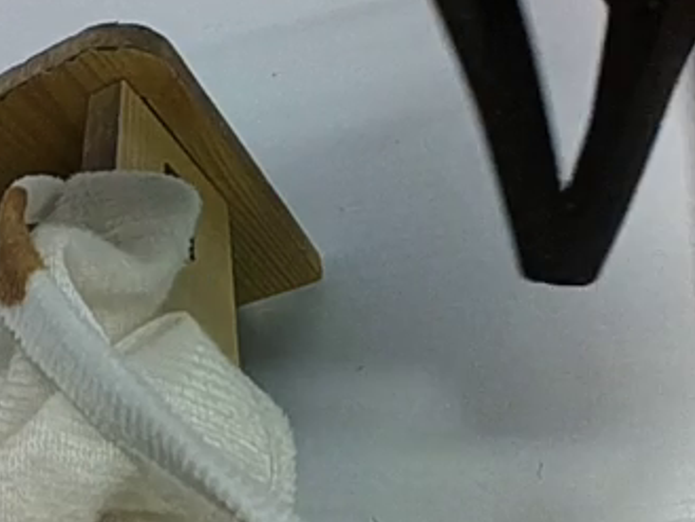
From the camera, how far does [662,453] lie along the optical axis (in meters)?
0.168

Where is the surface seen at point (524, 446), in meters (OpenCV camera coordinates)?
(0.047, 0.049, 0.182)

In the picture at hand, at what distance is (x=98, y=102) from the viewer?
0.149m

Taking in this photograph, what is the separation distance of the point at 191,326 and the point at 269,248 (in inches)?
4.26

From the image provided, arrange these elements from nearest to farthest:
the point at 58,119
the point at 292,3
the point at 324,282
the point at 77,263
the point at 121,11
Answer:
the point at 77,263 < the point at 58,119 < the point at 324,282 < the point at 292,3 < the point at 121,11

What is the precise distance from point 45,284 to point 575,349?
14.8 centimetres

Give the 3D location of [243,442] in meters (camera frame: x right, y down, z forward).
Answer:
(-0.014, 0.025, 0.098)

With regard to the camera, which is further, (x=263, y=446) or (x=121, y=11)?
(x=121, y=11)

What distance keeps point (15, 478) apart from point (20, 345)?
2.1 centimetres

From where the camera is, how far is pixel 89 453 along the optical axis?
79 mm

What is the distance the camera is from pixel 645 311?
0.189m

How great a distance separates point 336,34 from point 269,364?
0.148 metres

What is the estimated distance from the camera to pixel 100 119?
145mm

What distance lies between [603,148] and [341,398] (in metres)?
0.110

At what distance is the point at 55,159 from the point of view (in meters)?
0.163

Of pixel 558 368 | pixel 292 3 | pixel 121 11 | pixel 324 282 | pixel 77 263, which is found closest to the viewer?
pixel 77 263

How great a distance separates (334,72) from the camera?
281 millimetres

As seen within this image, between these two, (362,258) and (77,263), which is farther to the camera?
(362,258)

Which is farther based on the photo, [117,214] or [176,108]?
[176,108]

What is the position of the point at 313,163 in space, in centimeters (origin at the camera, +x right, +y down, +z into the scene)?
(-1.2, -3.5, 25.9)

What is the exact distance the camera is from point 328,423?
20.5 cm

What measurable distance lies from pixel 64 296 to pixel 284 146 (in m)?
0.190

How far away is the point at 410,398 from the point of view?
0.656 ft
